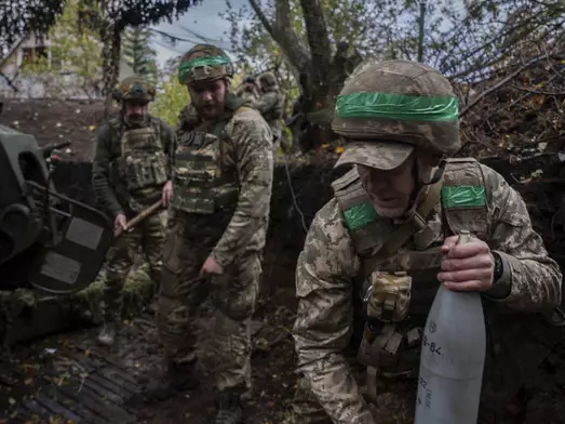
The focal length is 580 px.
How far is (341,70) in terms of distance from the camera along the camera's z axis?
5.31 m

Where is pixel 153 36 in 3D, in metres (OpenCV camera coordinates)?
(-1.43, -1.95, 6.42)

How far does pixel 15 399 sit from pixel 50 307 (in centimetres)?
130

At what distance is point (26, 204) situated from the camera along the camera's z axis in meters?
4.28

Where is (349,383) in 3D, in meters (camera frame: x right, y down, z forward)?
(0.23, 0.59, 2.03)

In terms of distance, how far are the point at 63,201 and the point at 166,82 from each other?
386 inches

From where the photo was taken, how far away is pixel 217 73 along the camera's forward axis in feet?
12.3

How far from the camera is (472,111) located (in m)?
4.65

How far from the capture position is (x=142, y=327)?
5.88 meters

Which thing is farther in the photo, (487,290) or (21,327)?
(21,327)

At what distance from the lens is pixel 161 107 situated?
13816 mm

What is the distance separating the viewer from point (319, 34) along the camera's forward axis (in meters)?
5.01

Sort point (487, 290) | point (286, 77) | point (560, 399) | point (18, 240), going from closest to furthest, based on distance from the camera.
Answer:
point (487, 290) → point (560, 399) → point (18, 240) → point (286, 77)

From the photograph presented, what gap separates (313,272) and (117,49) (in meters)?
6.06

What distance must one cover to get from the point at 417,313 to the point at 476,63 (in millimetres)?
2729

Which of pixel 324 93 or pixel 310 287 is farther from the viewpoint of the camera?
pixel 324 93

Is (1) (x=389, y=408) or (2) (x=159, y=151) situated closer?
(1) (x=389, y=408)

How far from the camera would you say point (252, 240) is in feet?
12.8

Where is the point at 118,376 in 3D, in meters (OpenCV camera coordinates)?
(-1.37, 1.38, 4.81)

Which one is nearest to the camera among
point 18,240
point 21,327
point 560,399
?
point 560,399

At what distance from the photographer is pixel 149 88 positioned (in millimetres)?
5338

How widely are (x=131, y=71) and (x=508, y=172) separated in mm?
16981

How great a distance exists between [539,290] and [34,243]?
3.77 meters
